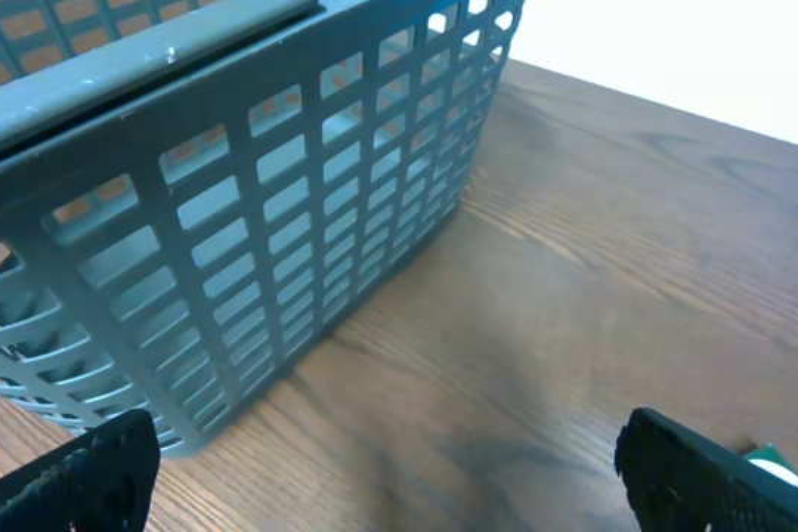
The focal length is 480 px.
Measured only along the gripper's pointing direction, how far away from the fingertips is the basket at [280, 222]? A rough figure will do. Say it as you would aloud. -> Fourteen centimetres.
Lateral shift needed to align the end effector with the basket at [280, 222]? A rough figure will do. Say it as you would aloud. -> Left: five centimetres.
